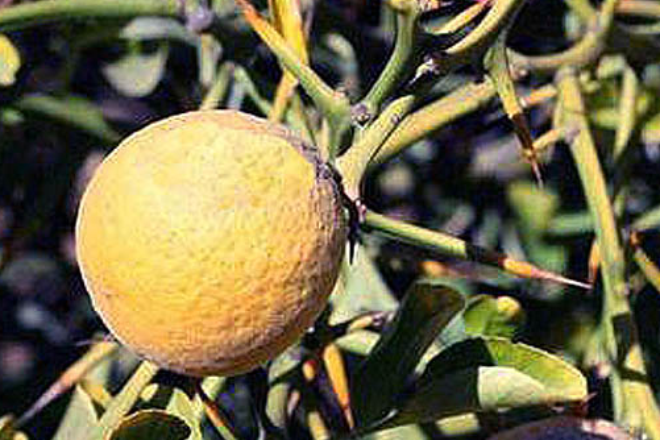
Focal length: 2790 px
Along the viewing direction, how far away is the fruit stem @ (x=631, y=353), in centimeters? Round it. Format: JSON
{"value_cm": 46}

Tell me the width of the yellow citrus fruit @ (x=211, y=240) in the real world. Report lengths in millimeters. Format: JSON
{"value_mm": 38}

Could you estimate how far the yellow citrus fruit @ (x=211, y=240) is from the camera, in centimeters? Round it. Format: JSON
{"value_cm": 39}

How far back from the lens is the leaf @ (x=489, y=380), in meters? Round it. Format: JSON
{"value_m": 0.42}

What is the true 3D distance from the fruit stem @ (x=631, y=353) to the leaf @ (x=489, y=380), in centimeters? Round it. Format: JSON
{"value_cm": 5}

